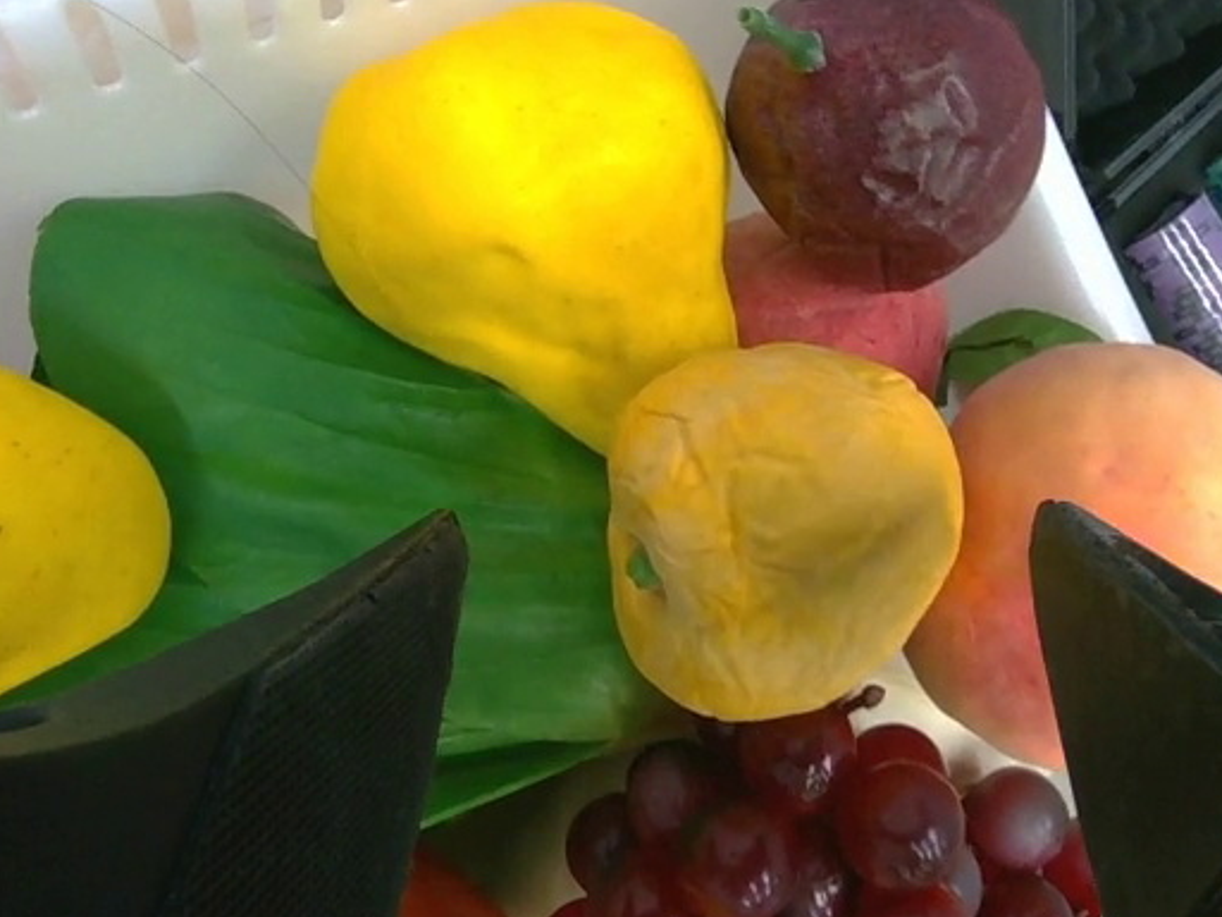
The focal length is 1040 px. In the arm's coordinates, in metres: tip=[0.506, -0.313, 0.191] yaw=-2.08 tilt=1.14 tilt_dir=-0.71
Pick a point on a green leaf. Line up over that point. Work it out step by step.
Green leaf: at (311, 431)
Spot straight below the gripper: (754, 528)
Offset right in the image ≈ -0.061 m
Offset up in the image ≈ 0.019 m
Image right, in the arm's axes = (cos(yaw), sin(yaw)) = (cos(-2.08), sin(-2.08)) = (-0.487, -0.873)
Image up, in the arm's axes = (-sin(yaw), cos(yaw)) = (0.873, -0.487)
Move = offset right × image right + offset up × image up = -0.061 × (-0.487, -0.873) + 0.019 × (0.873, -0.487) = (0.046, 0.044) m
Goal = tip + move = (0.506, -0.313) + (0.046, 0.044) = (0.552, -0.269) m
Distance to move = √(0.046² + 0.044²) = 0.064 m
Already lined up (within 0.02 m)? 0.064 ≥ 0.02, so no
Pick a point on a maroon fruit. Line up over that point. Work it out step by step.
Maroon fruit: at (889, 89)
Spot straight below the gripper: (754, 528)
Offset right in the image ≈ 0.021 m
Offset up in the image ≈ 0.070 m
Image right, in the arm's axes = (cos(yaw), sin(yaw)) = (cos(-2.08), sin(-2.08)) = (-0.487, -0.873)
Image up, in the arm's axes = (-sin(yaw), cos(yaw)) = (0.873, -0.487)
Move = offset right × image right + offset up × image up = 0.021 × (-0.487, -0.873) + 0.070 × (0.873, -0.487) = (0.051, -0.052) m
Goal = tip + move = (0.506, -0.313) + (0.051, -0.052) = (0.557, -0.365) m
Distance to move = √(0.051² + (-0.052)²) = 0.073 m
Already lined up (within 0.02 m)? 0.073 ≥ 0.02, so no
